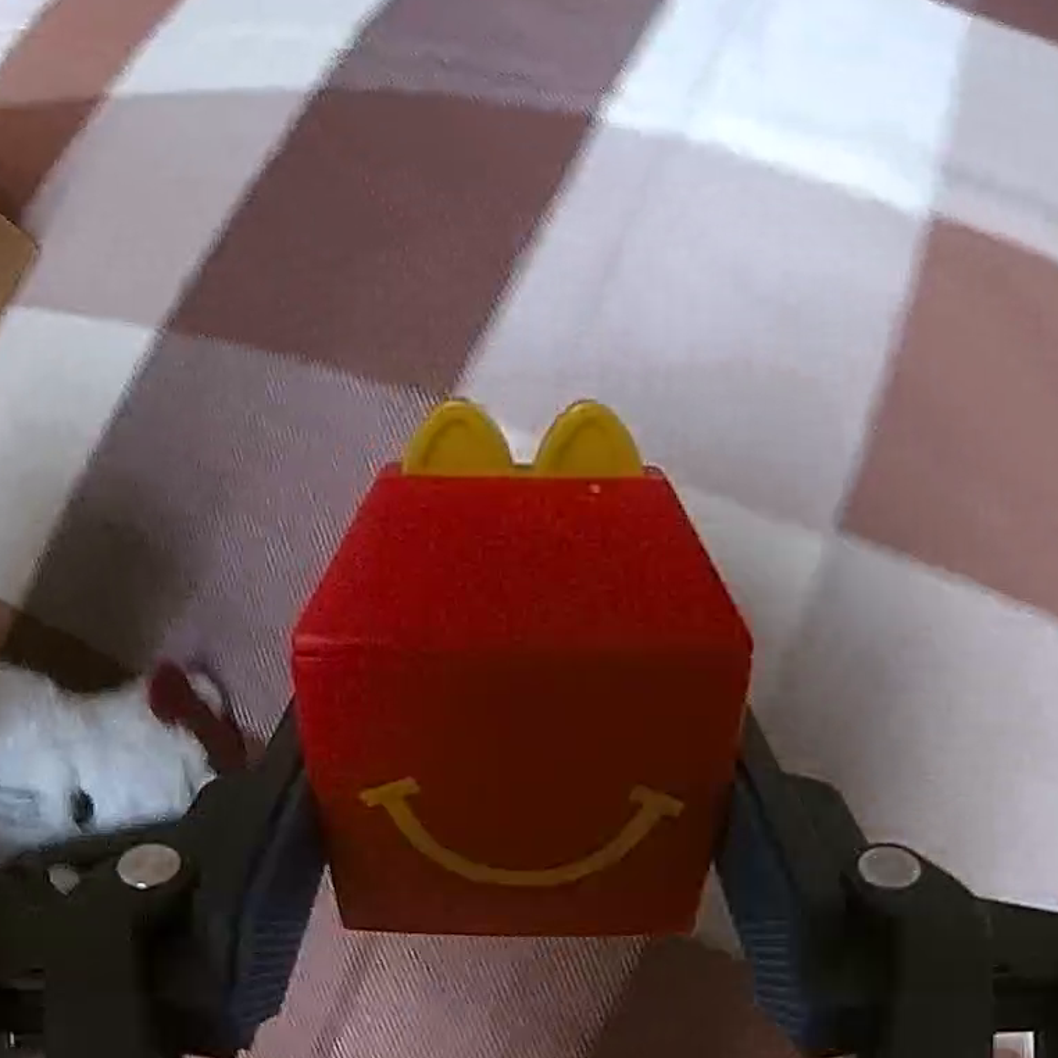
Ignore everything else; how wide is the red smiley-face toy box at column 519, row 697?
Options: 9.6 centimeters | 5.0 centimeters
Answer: 5.0 centimeters
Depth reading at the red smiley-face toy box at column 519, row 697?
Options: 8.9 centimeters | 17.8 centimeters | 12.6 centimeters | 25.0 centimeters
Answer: 8.9 centimeters
